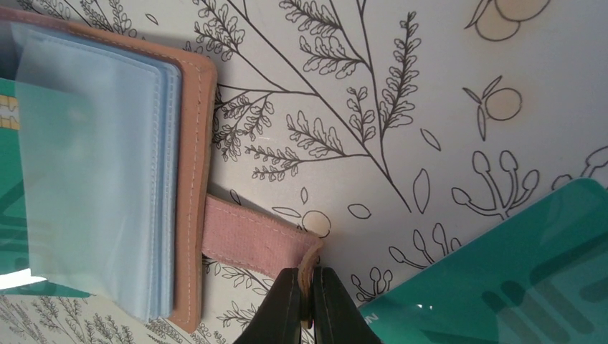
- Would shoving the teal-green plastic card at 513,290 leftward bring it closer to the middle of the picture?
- yes
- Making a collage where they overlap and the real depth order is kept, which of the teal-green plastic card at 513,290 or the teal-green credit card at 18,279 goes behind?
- the teal-green credit card
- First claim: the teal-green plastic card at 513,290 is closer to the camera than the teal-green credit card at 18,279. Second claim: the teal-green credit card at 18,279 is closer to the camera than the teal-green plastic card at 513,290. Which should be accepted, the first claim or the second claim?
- the first claim
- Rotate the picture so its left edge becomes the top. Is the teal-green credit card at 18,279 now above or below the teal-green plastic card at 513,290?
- above
